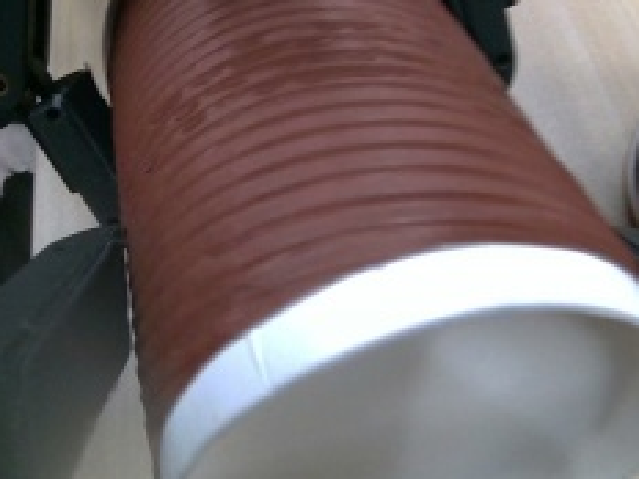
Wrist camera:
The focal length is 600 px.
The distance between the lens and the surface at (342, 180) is 6 cm.
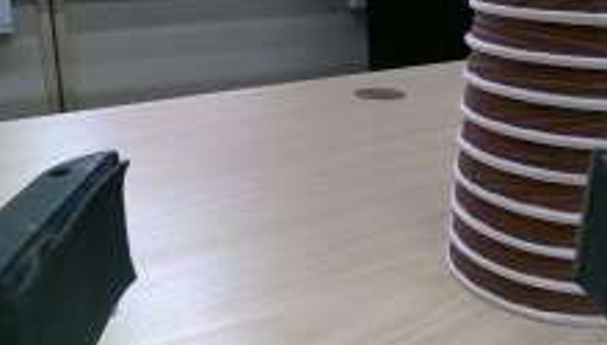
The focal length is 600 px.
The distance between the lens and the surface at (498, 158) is 23 cm.
